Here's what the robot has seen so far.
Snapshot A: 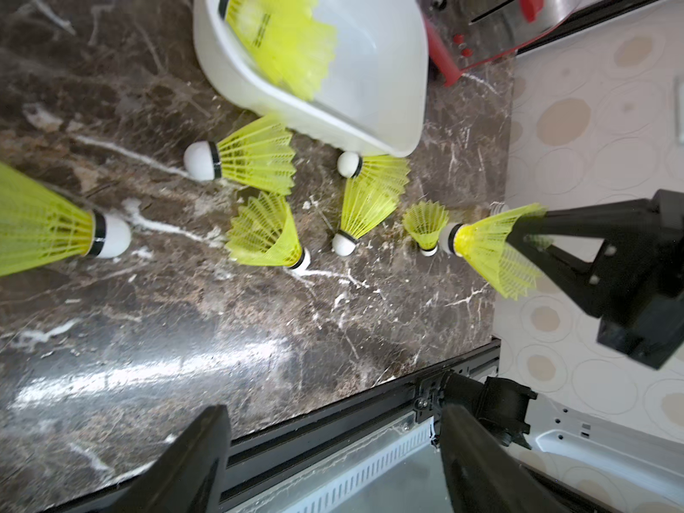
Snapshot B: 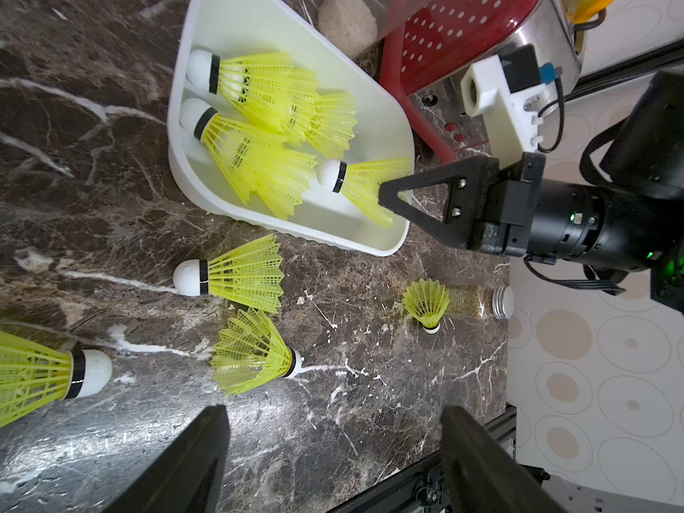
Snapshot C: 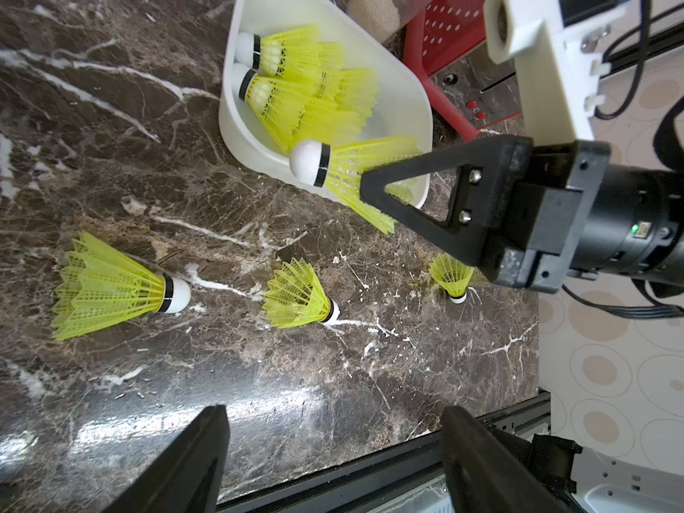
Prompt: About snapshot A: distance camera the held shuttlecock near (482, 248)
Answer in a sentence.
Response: The z-distance from the camera to the held shuttlecock near (482, 248) is 22.0cm.

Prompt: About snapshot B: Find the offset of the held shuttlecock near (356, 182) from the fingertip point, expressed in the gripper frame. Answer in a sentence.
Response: Getting the fingertips onto the held shuttlecock near (356, 182) requires moving 2.2cm to the right, 2.8cm up and 18.9cm forward.

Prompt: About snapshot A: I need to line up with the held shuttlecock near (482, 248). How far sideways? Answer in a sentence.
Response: Measured sideways from the fingers, the position of the held shuttlecock near (482, 248) is 11.4cm to the right.

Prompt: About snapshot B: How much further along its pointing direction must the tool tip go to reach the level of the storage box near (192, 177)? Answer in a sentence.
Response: The gripper's remaining advance to be level with the storage box near (192, 177) is 11.5cm.

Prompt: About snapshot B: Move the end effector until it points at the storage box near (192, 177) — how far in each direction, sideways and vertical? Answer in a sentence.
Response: To aim the arm at the storage box near (192, 177), jog it 8.6cm to the left and 4.9cm up.

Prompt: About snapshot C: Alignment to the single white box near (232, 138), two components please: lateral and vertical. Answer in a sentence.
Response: To face the single white box near (232, 138) head-on, the hand should translate 8.3cm to the left and 6.2cm up.

